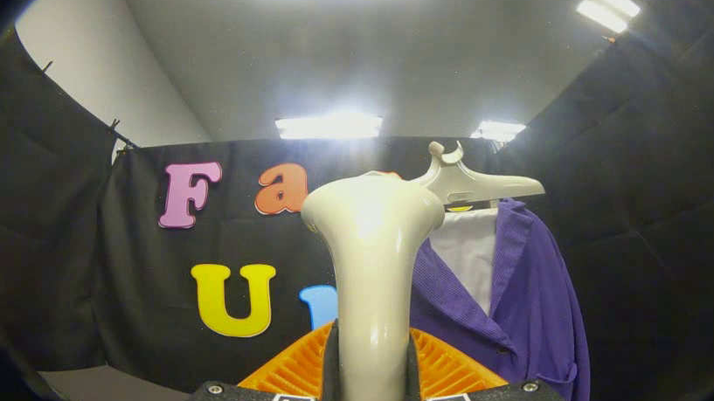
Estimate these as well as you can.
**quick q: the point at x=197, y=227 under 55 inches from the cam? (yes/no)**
Yes.

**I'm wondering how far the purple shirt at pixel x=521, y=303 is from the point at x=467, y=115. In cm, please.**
320 centimetres.

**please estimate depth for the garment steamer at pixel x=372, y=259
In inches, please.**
5 inches.

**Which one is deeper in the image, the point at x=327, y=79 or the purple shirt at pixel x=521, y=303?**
The point at x=327, y=79.

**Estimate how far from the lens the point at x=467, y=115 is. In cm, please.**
307 centimetres.

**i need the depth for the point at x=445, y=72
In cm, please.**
228 centimetres.

